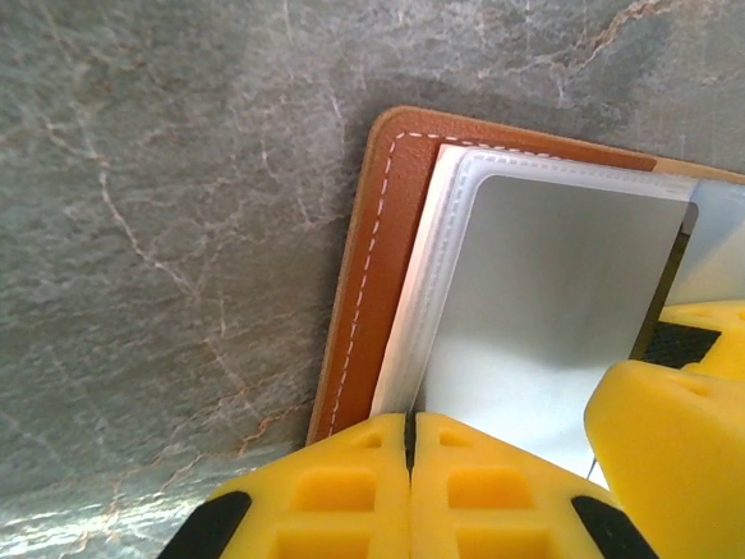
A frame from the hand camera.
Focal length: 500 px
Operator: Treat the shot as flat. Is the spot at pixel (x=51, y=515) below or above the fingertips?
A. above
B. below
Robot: B.
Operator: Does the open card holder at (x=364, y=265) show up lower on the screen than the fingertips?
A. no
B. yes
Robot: A.
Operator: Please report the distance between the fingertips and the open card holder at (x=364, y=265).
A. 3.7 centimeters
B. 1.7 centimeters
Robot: A.
